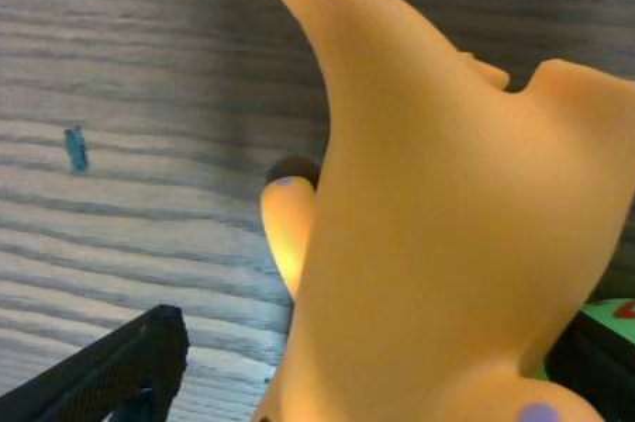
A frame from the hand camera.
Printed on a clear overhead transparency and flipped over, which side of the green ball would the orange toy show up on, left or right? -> Right
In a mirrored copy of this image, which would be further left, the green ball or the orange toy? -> The green ball
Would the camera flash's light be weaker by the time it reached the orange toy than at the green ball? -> No
